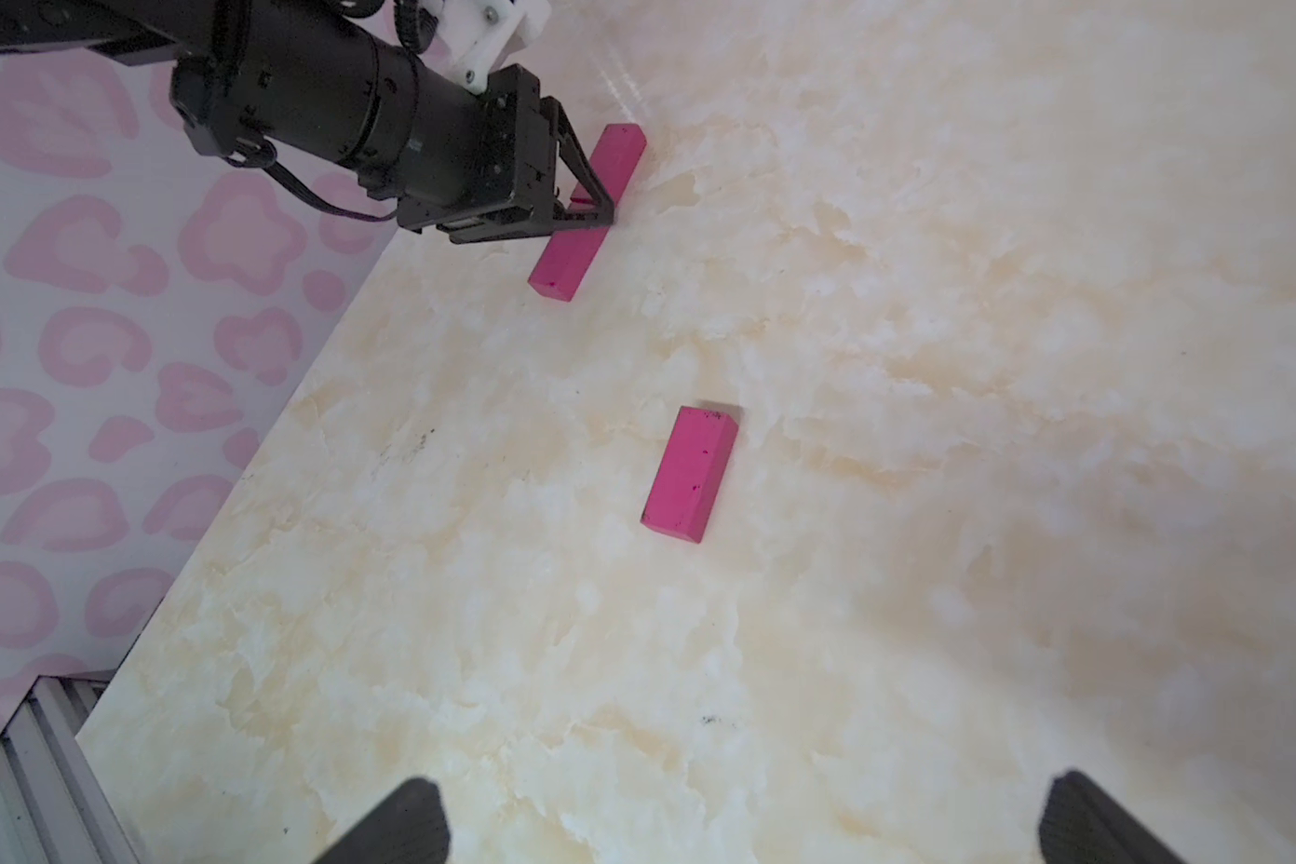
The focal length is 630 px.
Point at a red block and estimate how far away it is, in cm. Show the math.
Location: (680, 503)
Opposite edges: (669, 534), (711, 411)
Apparent size = √((711 - 669)² + (534 - 411)²) = 130 px
Actual size ≈ 6.1 cm
Distance from the camera = focal length × actual size / apparent size = 630 × 6.1 / 130 = 29.6 cm
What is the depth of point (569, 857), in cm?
27.3
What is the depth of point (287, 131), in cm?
24.5
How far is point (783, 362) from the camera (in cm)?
32.6
